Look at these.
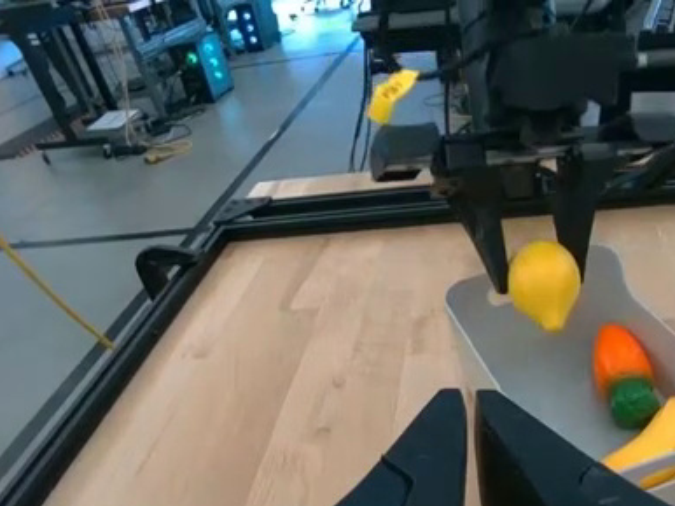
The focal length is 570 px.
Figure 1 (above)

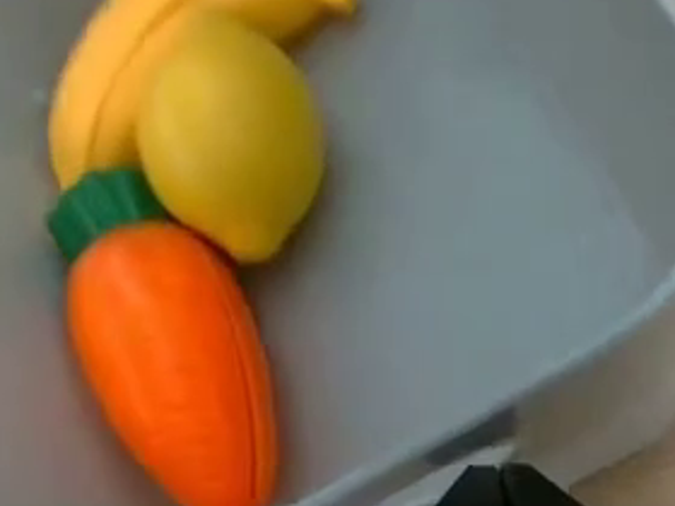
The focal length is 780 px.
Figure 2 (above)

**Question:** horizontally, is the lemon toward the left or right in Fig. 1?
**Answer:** right

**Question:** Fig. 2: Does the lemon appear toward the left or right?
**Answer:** left

